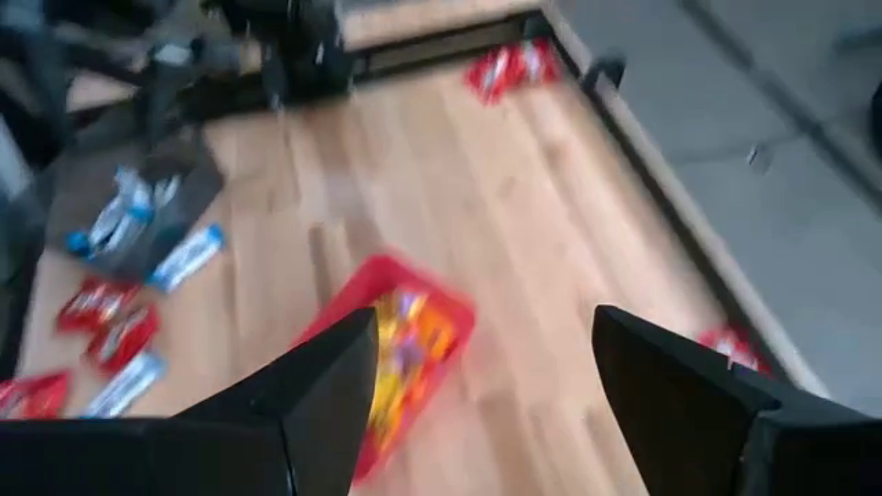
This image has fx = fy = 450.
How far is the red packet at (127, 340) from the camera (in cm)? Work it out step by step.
Actual size ≈ 4.0 cm
Edge pixels: (113, 324), (138, 351)
Apparent size = √((138 - 113)² + (351 - 324)²) = 37 px
Depth = focal length × actual size / apparent size = 450 × 4.0 / 37 = 48.6 cm
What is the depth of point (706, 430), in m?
0.066
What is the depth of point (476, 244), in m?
0.522
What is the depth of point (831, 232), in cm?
149.1
